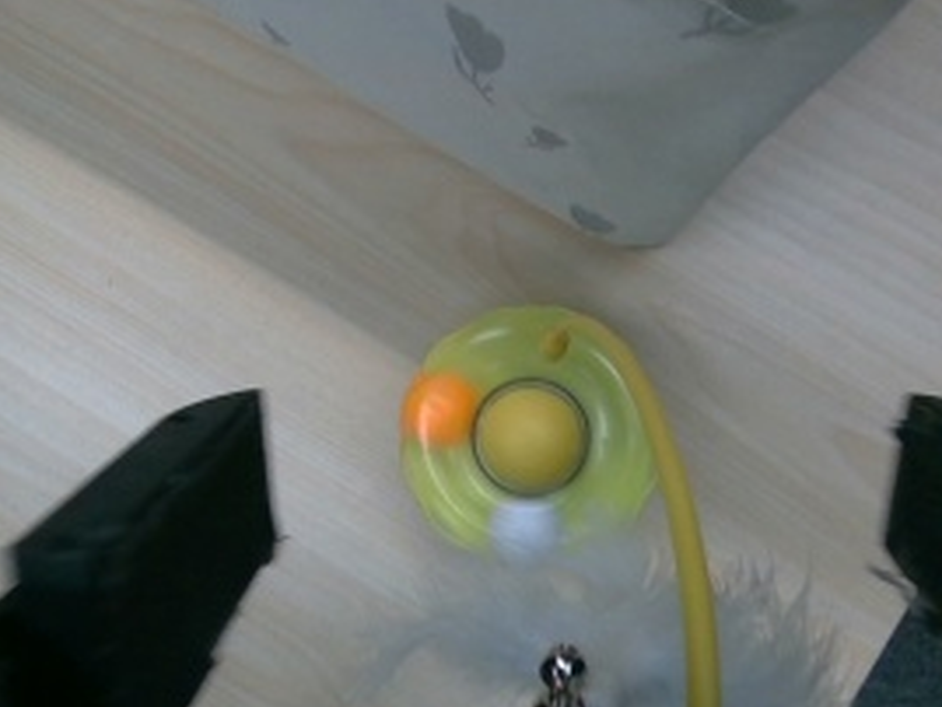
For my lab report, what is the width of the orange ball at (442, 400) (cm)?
2.4 cm
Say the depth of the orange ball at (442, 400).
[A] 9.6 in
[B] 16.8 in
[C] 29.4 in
[A]
